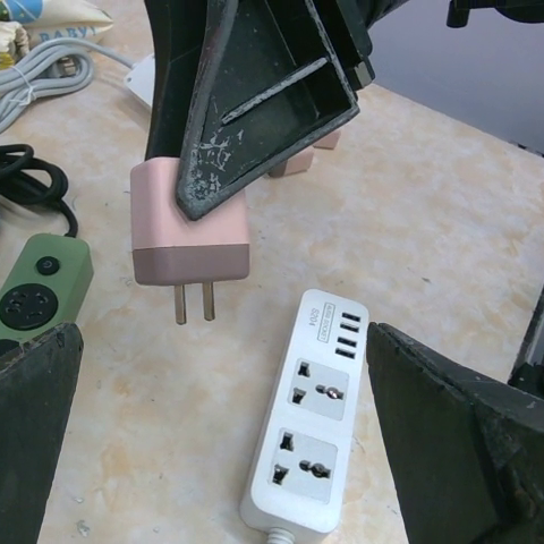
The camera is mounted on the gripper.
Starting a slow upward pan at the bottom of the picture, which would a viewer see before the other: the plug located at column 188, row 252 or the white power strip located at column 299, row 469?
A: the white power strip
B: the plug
A
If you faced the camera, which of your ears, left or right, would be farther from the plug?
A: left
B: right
A
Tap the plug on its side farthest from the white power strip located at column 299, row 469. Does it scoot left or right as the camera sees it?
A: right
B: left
A
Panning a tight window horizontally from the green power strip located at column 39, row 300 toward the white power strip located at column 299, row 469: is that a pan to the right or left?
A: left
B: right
B
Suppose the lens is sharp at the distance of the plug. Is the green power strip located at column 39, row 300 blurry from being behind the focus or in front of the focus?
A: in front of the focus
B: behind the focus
B
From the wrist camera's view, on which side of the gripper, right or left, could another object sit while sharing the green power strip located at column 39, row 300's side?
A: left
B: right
A
